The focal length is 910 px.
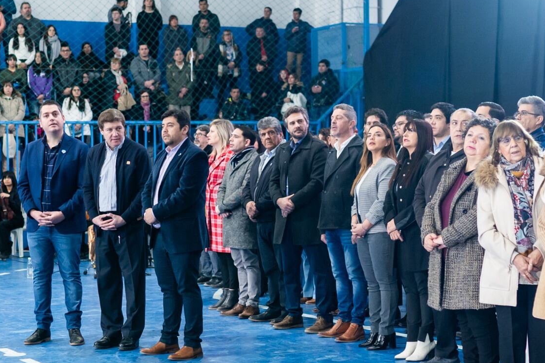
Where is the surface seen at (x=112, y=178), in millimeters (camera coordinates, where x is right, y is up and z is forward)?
(-1125, 24, 6411)

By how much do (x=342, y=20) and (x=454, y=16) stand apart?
3.53m

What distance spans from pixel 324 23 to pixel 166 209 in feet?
39.3

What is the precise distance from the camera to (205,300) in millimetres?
8770

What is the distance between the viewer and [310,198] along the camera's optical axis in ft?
23.1

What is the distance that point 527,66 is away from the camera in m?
11.7

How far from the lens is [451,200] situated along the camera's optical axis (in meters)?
5.22

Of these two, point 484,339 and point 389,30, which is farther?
point 389,30

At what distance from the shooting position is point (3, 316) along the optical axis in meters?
7.86

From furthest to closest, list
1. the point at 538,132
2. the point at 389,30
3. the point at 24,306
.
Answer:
the point at 389,30
the point at 24,306
the point at 538,132

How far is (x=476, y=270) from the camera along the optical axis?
4988 millimetres

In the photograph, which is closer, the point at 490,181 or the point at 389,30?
the point at 490,181

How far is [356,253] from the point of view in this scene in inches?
261

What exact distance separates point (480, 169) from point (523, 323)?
2.77 feet

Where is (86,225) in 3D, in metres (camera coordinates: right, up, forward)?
(-1.37, -0.32, 6.70)

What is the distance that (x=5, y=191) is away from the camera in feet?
40.0

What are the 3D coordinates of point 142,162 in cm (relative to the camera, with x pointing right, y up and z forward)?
(-93, 14, 650)

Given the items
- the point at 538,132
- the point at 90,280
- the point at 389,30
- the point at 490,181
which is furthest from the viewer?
the point at 389,30

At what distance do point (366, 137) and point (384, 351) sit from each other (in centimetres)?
150

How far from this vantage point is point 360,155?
677 centimetres

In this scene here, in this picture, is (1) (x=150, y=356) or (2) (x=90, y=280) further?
(2) (x=90, y=280)

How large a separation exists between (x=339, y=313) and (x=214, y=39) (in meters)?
9.34

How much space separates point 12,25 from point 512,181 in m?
11.4
